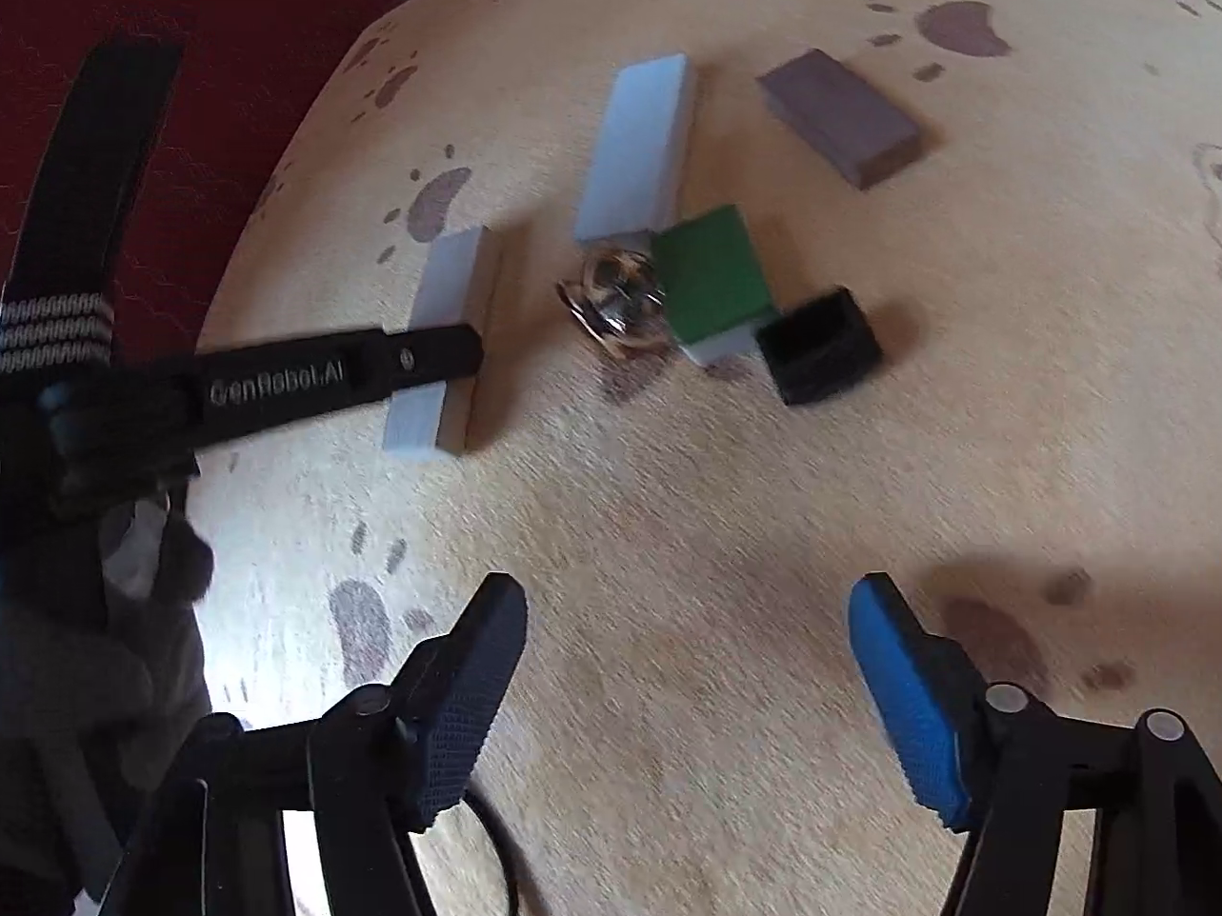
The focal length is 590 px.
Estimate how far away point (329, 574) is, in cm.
20.7
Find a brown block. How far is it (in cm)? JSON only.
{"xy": [842, 123], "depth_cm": 16.4}
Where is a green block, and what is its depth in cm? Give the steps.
Position in the image: (711, 277)
Edge pixels: (663, 292), (757, 258)
Size in pixels = sqrt((757 - 663)^2 + (292 - 258)^2) = 100 px
Actual size: about 2.8 cm
Distance from the camera = focal length * actual size / size in pixels = 590 * 2.8 / 100 = 16.5 cm
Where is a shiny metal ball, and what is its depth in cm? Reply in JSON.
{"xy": [616, 301], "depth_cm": 16.6}
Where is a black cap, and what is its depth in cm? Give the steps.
Position in the image: (818, 345)
Edge pixels: (769, 372), (870, 325)
Size in pixels = sqrt((870 - 769)^2 + (372 - 325)^2) = 111 px
Actual size: about 2.7 cm
Distance from the camera = focal length * actual size / size in pixels = 590 * 2.7 / 111 = 14.4 cm
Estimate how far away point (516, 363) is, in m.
0.198
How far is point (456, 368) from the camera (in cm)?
17.8
